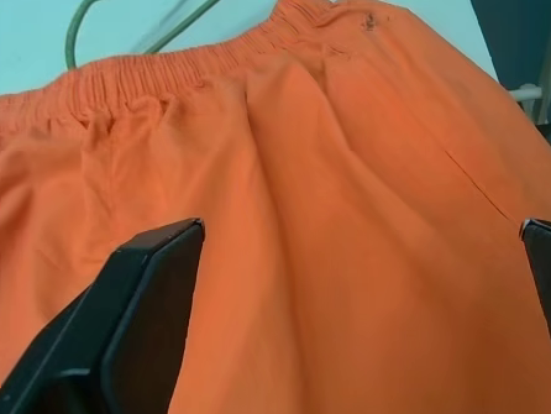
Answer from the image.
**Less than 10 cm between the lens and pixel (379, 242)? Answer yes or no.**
no

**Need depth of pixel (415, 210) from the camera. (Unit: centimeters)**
~19.1 cm

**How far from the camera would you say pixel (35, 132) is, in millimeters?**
~277 mm

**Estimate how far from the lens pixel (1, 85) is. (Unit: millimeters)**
~353 mm

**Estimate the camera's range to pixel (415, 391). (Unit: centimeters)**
~15.5 cm

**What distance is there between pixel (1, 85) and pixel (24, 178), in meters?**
~0.131 m

